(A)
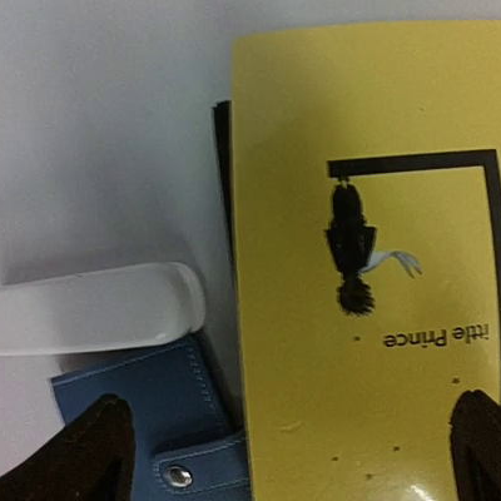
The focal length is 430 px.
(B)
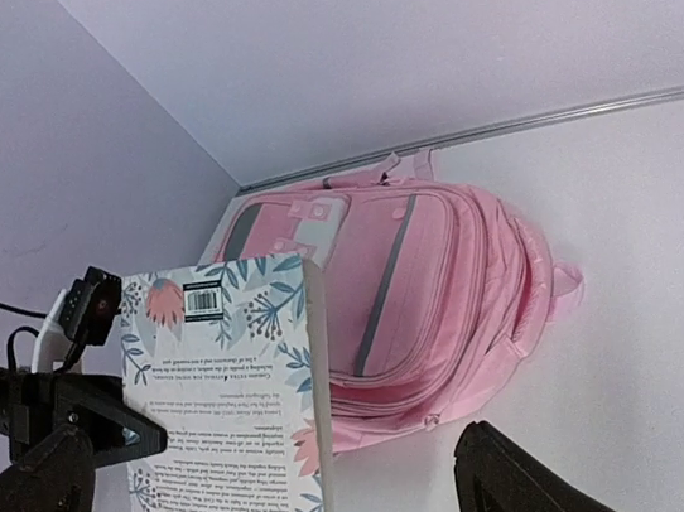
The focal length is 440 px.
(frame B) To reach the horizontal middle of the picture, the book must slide right.
